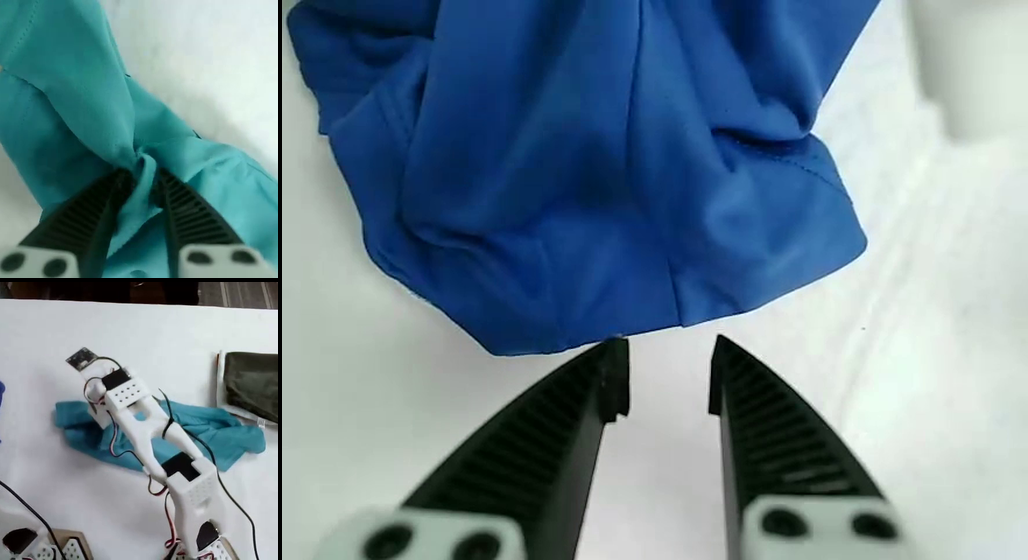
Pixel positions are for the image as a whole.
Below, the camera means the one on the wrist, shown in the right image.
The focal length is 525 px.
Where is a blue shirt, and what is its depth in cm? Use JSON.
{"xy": [598, 162], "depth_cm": 13.7}
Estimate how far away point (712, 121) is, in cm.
13.7
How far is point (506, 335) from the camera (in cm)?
18.6
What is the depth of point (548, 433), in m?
0.098
